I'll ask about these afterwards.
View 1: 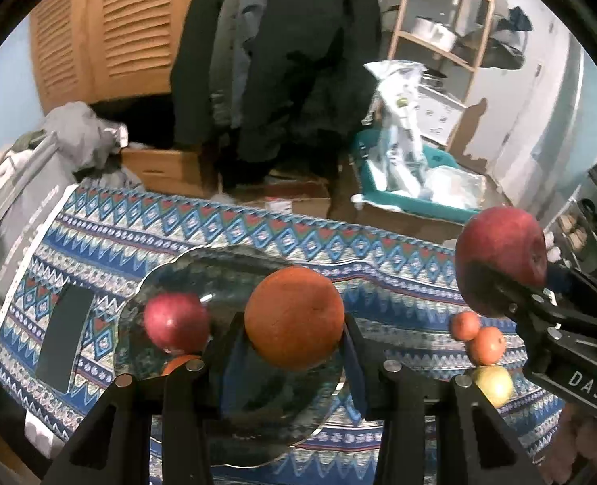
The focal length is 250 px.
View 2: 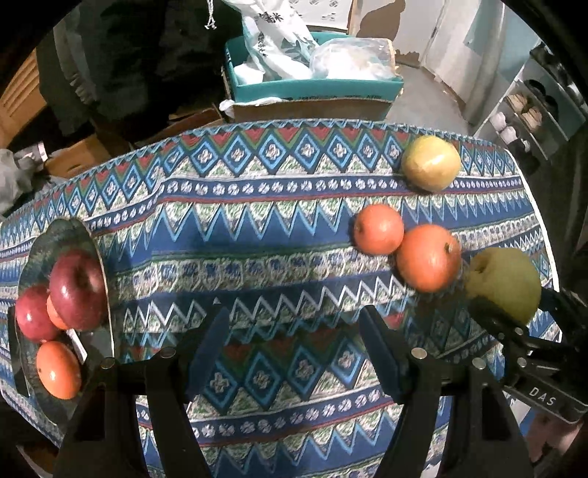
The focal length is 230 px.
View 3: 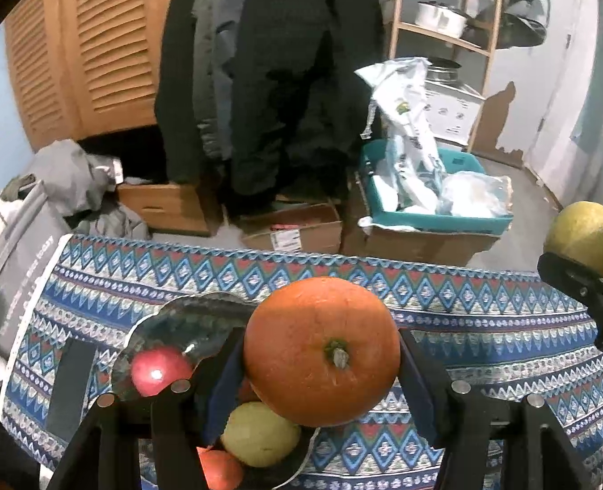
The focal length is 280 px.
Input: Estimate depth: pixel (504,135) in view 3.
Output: The depth is 1.32 m.
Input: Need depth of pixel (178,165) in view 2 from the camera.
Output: Roughly 0.18 m from the viewpoint.
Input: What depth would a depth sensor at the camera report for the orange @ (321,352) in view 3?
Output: About 0.08 m.
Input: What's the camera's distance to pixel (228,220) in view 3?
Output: Approximately 0.94 m.
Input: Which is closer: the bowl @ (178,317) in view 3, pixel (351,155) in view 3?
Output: the bowl @ (178,317) in view 3
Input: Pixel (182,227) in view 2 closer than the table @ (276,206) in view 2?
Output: Yes.
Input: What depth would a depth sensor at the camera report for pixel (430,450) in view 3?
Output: Its depth is about 0.21 m.
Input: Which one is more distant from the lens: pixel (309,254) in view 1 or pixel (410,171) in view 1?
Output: It would be pixel (410,171) in view 1.
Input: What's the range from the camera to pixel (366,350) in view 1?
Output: About 0.08 m from the camera.
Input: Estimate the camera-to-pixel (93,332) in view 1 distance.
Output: 0.23 m from the camera.
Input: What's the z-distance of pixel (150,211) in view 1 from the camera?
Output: Depth: 0.33 m.
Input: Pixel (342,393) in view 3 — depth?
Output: 0.08 m or so.
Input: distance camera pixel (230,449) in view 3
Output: 0.20 m, roughly.
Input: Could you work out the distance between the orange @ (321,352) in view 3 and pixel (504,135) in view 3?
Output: About 1.95 m apart.
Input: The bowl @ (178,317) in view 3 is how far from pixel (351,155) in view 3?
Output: The distance is about 0.48 m.
